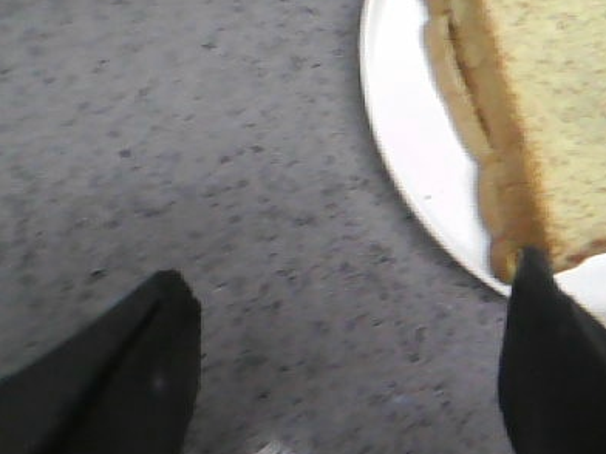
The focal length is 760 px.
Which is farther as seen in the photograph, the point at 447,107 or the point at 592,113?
the point at 447,107

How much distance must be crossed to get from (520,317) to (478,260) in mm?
141

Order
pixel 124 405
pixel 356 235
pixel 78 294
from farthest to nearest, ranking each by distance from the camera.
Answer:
1. pixel 356 235
2. pixel 78 294
3. pixel 124 405

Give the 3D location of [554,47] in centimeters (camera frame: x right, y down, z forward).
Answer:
(8.5, -6.1, 24.6)

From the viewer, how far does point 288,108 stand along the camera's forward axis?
25.8 cm

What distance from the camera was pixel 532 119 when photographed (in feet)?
0.782

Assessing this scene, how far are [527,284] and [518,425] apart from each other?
2.0 cm

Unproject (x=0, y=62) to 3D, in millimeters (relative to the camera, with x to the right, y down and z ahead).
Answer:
(-92, -51, 239)

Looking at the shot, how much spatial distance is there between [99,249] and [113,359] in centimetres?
14.5

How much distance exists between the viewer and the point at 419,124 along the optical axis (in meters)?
0.265

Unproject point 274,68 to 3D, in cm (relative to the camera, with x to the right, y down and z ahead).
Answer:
(-1.0, -5.5, 26.1)

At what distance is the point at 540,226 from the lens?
0.764 feet

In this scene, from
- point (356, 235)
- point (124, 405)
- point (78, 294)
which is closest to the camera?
point (124, 405)

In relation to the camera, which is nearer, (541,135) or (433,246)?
(541,135)

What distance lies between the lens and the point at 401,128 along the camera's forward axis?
0.859 feet

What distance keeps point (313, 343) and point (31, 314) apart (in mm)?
81

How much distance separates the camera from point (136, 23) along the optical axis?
25.3 cm

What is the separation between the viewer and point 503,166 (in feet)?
0.805

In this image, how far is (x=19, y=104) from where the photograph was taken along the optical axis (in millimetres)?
237

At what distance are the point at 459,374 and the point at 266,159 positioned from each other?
0.095 m

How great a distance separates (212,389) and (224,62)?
10.6 centimetres

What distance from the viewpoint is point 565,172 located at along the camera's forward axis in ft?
0.783

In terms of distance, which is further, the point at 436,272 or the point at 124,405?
the point at 436,272
